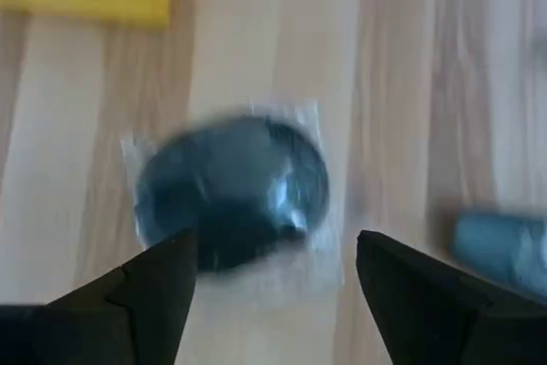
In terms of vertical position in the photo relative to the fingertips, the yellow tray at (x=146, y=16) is further up.
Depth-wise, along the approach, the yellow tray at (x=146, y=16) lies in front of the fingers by 10.1 cm.
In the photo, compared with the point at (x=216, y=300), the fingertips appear higher.
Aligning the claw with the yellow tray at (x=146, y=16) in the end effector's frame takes 6.5 cm left and 7.9 cm up.
